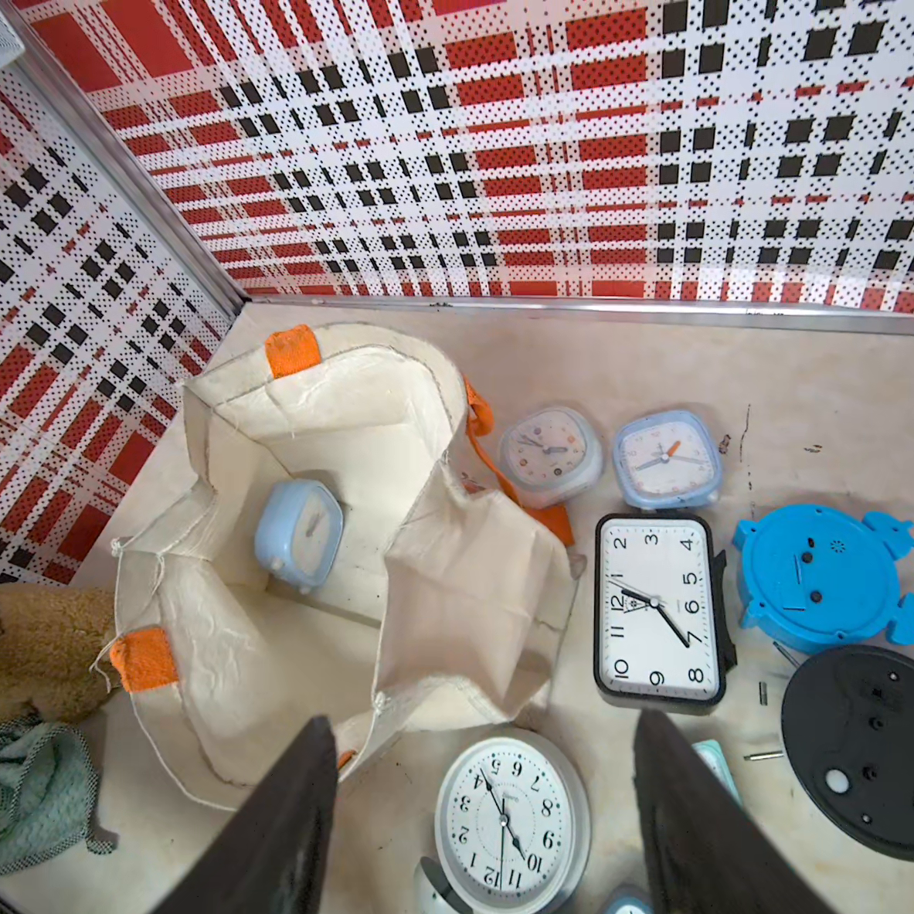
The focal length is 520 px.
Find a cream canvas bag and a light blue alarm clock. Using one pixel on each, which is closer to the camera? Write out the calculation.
Cream canvas bag: pixel (425, 639), depth ≈ 31.7 cm
Light blue alarm clock: pixel (296, 538), depth ≈ 50.7 cm
Depths: 31.7 < 50.7
Answer: cream canvas bag
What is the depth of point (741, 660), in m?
0.42
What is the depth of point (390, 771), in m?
0.45
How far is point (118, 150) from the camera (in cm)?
68.4
